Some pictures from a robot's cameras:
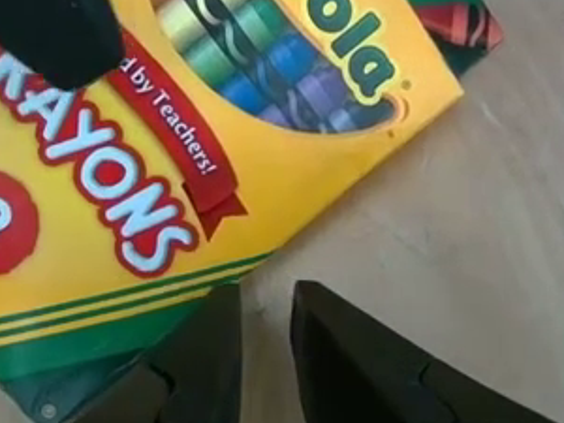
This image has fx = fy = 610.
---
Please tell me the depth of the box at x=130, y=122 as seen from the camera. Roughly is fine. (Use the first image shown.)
100 mm

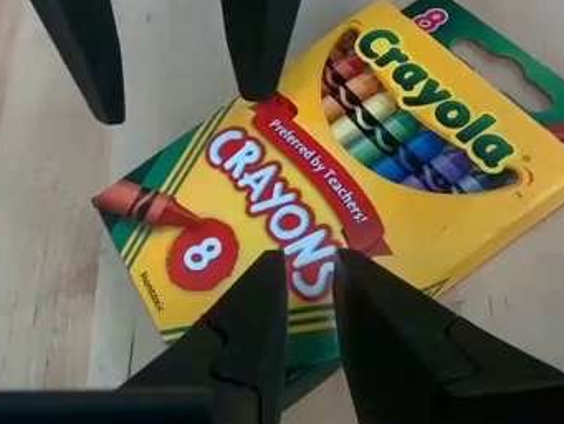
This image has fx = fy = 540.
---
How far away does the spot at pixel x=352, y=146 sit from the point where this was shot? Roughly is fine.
126 mm

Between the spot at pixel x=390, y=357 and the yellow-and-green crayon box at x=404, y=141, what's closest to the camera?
the spot at pixel x=390, y=357

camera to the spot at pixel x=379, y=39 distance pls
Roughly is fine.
137 mm

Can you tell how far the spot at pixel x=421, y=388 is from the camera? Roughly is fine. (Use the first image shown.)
72 mm

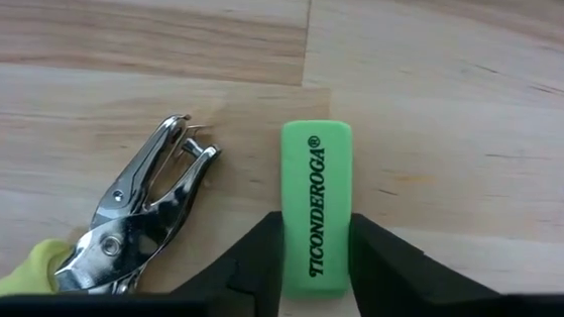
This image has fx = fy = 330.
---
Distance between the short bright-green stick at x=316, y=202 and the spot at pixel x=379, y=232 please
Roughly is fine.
19 mm

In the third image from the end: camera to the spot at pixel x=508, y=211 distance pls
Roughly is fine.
109 mm

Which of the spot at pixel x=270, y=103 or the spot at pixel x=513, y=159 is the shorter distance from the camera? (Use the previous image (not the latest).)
the spot at pixel x=513, y=159

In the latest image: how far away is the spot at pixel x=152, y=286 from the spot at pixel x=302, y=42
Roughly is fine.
93 mm

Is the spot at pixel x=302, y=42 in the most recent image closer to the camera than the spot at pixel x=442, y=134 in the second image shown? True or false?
true

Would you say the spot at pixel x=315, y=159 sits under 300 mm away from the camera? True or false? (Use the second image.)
true

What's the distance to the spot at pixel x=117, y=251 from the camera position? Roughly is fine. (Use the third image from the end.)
103 mm

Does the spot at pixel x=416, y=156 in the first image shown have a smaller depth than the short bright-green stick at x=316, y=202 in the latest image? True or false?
false

